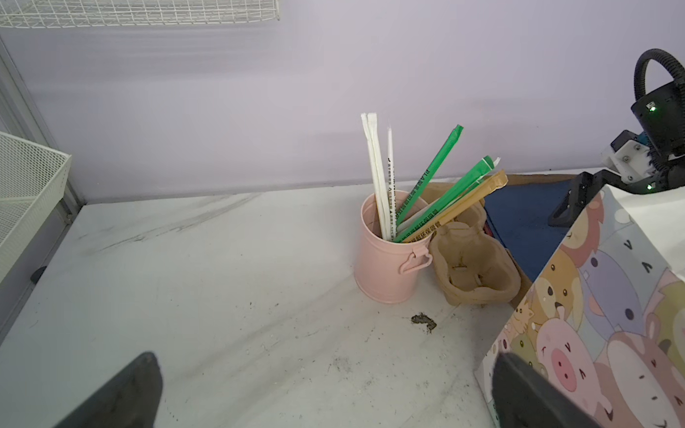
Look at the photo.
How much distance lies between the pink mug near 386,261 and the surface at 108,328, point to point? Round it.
Just about 36cm.

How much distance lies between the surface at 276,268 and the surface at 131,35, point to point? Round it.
Just about 37cm.

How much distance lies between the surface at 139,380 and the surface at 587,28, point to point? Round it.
Just about 72cm.

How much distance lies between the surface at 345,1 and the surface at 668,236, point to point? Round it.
Just about 43cm.

